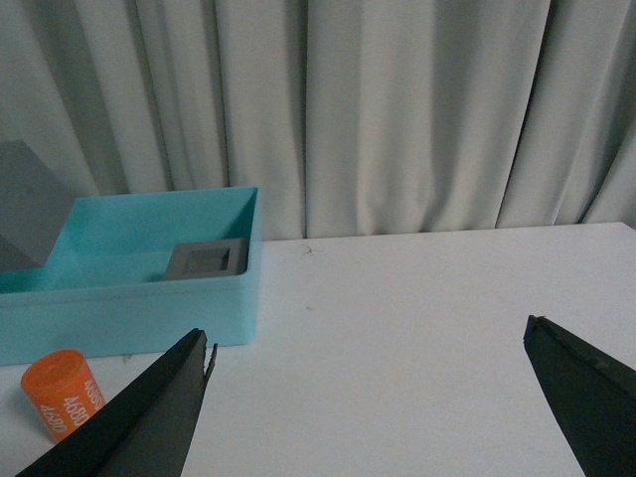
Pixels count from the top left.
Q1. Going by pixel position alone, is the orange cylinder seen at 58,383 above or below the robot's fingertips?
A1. below

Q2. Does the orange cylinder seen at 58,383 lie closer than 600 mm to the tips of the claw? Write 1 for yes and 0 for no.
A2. 1

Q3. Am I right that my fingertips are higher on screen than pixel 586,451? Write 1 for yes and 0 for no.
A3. 1

